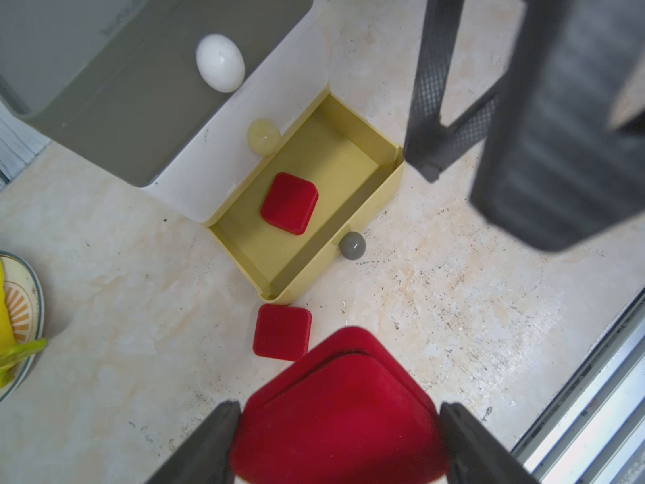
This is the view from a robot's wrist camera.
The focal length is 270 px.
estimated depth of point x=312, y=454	6.8 cm.
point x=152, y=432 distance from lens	30.3 cm.
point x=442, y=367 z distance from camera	27.2 cm.
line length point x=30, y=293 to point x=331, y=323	39.1 cm.
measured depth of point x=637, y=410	23.5 cm.
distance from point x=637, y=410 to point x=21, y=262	71.0 cm.
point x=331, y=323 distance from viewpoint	30.2 cm.
